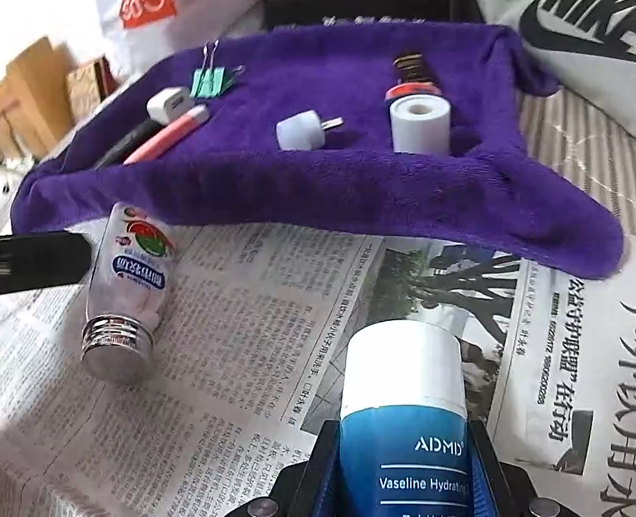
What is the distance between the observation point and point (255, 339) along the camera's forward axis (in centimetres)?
15.7

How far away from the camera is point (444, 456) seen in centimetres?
8.3

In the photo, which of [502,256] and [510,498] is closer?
[510,498]

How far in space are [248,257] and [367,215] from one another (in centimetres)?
6.0

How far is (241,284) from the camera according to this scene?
17.8 centimetres

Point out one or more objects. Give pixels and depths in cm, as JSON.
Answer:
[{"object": "white plug adapter", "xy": [167, 105], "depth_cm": 29.5}, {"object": "black pen", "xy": [127, 145], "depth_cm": 29.3}, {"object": "green binder clip", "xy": [209, 79], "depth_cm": 32.4}, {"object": "blue-and-white Vaseline tube", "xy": [405, 456], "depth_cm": 8.3}]

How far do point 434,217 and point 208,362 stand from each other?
11.0 centimetres

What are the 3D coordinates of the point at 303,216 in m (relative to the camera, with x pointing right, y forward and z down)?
(-0.007, 0.185, -0.019)

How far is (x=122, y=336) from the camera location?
14.0 cm

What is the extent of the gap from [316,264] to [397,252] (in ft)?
0.116

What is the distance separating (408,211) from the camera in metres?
0.163

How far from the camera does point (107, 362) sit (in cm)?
14.5

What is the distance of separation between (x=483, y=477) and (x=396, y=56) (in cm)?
30.4

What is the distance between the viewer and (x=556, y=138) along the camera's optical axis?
20.9cm

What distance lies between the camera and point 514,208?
5.51 inches

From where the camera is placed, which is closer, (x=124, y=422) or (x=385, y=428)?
(x=385, y=428)

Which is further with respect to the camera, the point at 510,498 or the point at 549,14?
the point at 549,14

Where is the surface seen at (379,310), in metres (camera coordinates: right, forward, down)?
(0.024, 0.152, 0.020)
